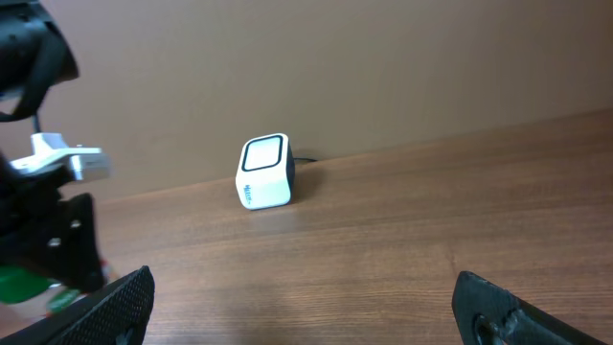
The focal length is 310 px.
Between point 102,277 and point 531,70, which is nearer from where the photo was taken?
point 102,277

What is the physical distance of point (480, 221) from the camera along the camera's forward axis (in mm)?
363

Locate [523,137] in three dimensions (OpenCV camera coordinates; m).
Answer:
(0.363, -0.056, 0.508)

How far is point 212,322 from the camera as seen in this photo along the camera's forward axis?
1.096ft

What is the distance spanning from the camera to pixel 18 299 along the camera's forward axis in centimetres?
21.2

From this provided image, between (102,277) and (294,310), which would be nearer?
(102,277)

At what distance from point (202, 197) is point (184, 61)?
0.267 metres

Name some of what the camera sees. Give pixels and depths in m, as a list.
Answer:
- scanner [265,171]: 0.507 m

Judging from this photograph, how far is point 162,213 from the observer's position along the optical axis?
62.1 cm

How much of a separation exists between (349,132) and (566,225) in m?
0.364

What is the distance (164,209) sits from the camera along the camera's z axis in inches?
24.90

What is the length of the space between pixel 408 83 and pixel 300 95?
195 mm

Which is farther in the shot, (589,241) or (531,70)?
(531,70)

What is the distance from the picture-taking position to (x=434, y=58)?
0.522 meters

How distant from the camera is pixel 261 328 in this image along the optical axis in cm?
31.1

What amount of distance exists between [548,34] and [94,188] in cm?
97.6

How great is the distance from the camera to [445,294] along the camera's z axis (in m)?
0.289

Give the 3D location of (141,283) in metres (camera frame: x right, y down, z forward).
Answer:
(-0.046, 0.032, 0.088)
